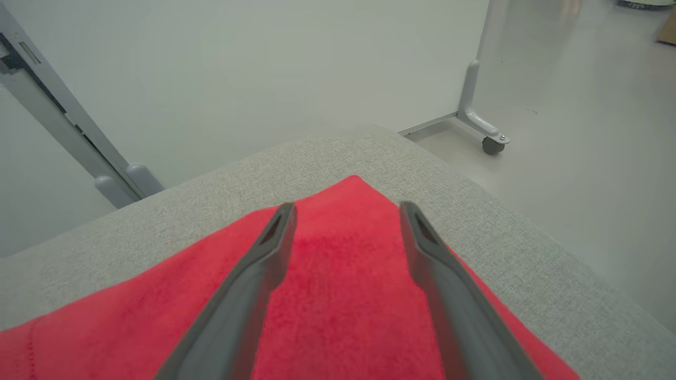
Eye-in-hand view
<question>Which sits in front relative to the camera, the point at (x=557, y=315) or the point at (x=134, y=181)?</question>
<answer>The point at (x=557, y=315)</answer>
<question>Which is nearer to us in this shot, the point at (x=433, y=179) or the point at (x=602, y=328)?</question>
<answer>The point at (x=602, y=328)</answer>
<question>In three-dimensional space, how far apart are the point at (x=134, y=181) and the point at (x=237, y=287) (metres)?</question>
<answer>~0.511 meters</answer>
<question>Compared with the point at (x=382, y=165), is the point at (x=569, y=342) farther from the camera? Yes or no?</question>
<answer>No</answer>
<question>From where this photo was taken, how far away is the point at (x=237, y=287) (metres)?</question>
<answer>~0.075 meters</answer>
